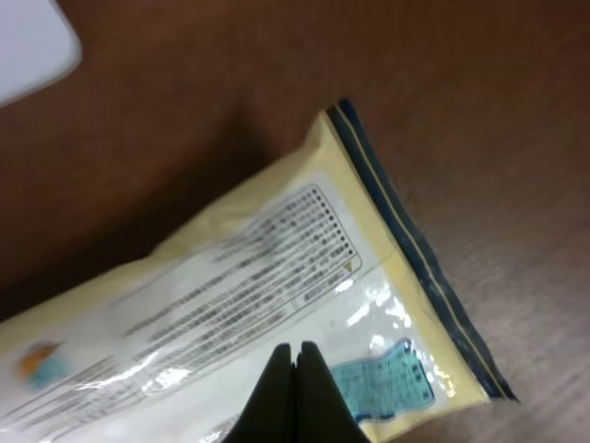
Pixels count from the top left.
Assess if pixel (47, 60) is at a larger distance from the camera than pixel (269, 63). Format: JSON
=> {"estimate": false}
Assess if pixel (114, 304) is at a larger distance from the camera than pixel (546, 400). Format: JSON
=> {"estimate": false}
Assess if pixel (478, 171) is at a larger distance from the camera than pixel (100, 36). Format: JSON
=> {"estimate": true}
Give the depth of pixel (162, 55) relative to the camera. [inches] Format: JSON
=> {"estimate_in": 7}
what is distance between pixel (47, 60) and pixel (269, 63)
[inches] Format: JSON
=> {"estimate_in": 4}
Please give distance of pixel (478, 171) from pixel (546, 400). [inches] Format: JSON
=> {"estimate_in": 5}
